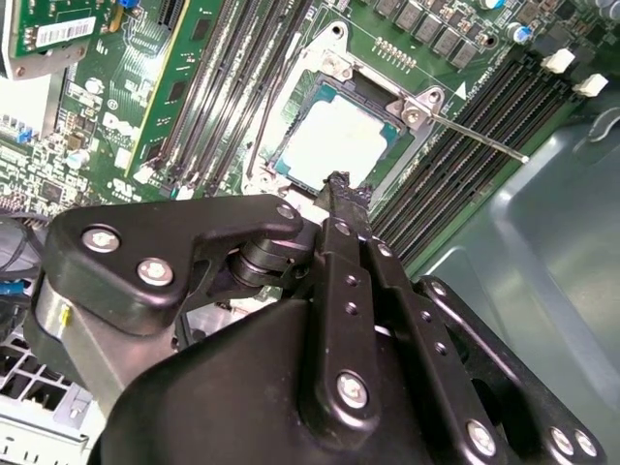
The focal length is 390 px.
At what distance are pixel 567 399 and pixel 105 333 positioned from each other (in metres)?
0.15

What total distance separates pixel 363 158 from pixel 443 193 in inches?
1.97

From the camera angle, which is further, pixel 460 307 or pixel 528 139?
pixel 528 139

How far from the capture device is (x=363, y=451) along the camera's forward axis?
0.199 feet

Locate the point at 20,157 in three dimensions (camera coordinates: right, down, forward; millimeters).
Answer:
(-165, -42, 219)

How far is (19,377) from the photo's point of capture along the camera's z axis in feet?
0.77

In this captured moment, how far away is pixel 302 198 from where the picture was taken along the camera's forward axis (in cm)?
21.7

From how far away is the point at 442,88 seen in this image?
0.18 m

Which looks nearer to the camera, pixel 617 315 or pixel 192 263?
pixel 192 263

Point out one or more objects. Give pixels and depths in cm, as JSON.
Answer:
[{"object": "cpu", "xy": [334, 145], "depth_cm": 19.5}, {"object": "lever rod", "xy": [475, 136], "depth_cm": 15.0}]

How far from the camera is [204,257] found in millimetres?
94

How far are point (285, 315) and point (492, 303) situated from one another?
138 mm

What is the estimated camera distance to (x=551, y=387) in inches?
5.45

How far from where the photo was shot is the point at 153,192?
8.92 inches

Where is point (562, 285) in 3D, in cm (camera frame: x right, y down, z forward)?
(10.3, 2.2, 15.5)

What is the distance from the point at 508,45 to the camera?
0.563 feet

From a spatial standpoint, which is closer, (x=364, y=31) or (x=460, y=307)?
(x=460, y=307)
